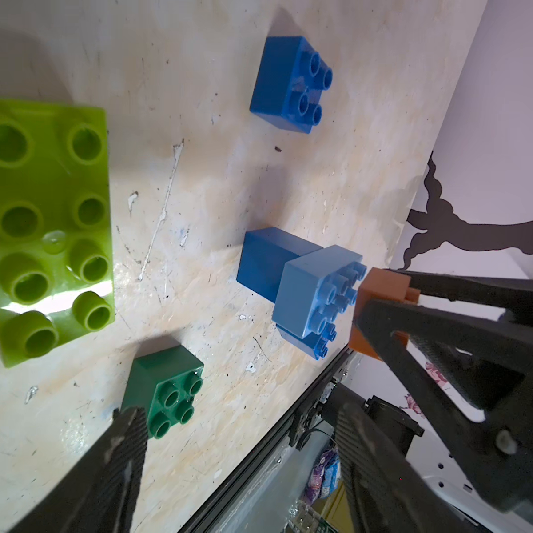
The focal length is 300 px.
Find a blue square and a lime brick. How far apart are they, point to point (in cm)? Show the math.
Blue square: pixel (293, 78), depth: about 13.4 cm
Lime brick: pixel (29, 150), depth: about 6.4 cm
Difference in the image plane: about 8.8 cm
Depth difference = 13.4 - 6.4 = 7.0 cm
Total distance = sqrt(difference in the image plane^2 + depth difference^2) = sqrt(8.8^2 + 7.0^2) = 11.2 cm
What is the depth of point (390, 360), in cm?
13.3
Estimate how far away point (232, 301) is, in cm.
19.6
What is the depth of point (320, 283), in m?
0.140
